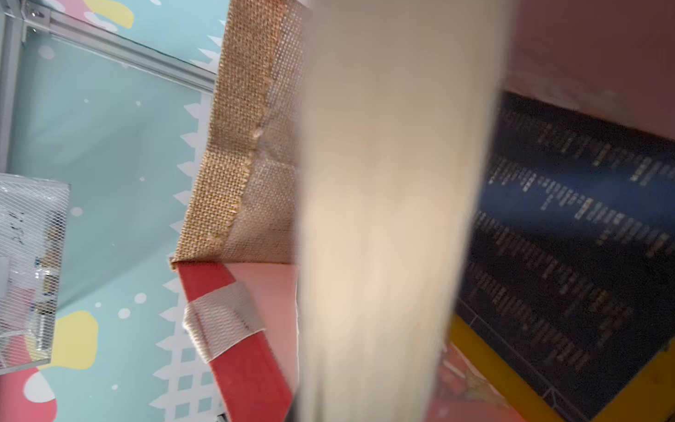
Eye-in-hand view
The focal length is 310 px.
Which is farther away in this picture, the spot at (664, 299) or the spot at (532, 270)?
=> spot at (532, 270)
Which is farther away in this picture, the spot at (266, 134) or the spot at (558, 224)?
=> spot at (266, 134)
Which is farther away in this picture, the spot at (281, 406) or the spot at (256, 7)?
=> spot at (256, 7)
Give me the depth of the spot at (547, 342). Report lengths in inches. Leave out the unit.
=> 6.3
